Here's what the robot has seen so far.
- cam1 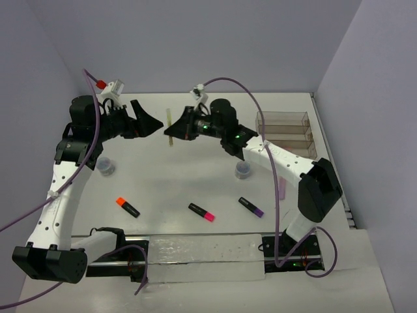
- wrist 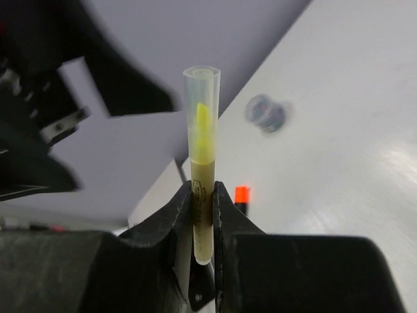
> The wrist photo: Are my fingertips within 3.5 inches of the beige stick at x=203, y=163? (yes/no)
Yes
